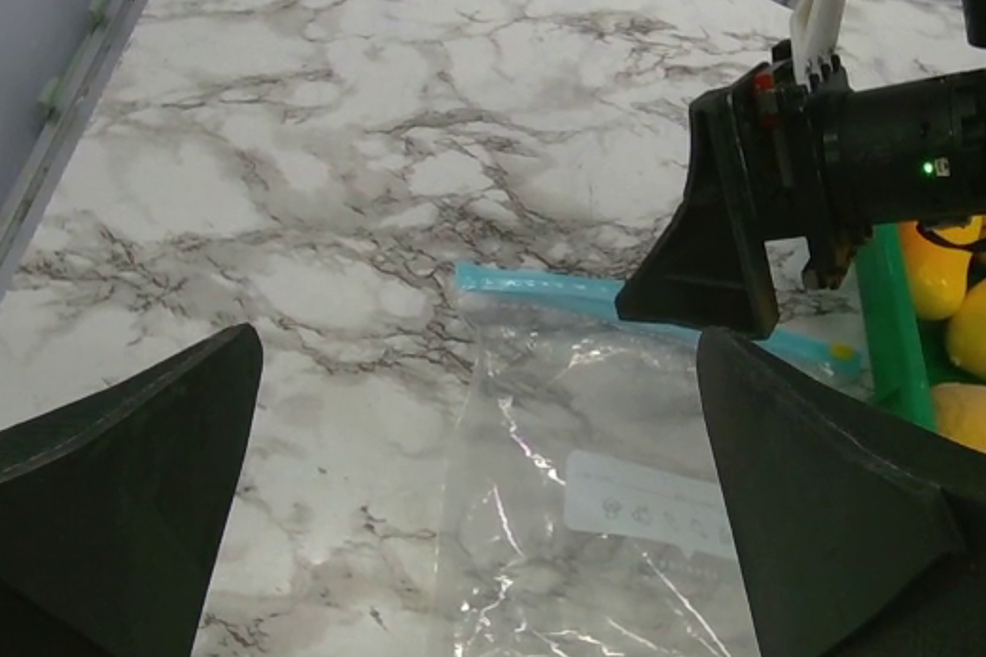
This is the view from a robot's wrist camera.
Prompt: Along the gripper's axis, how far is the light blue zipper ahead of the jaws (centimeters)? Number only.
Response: 17.3

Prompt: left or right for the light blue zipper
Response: right

